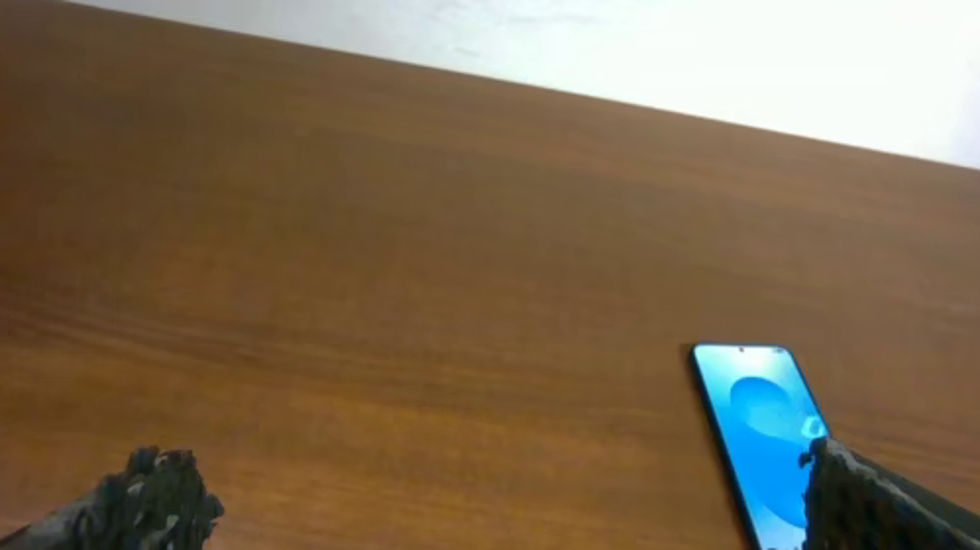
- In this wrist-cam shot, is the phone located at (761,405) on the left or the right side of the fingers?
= right
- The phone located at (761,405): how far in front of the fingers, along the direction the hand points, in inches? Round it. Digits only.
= 10
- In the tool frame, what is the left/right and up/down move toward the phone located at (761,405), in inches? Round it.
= 6 right; 8 down
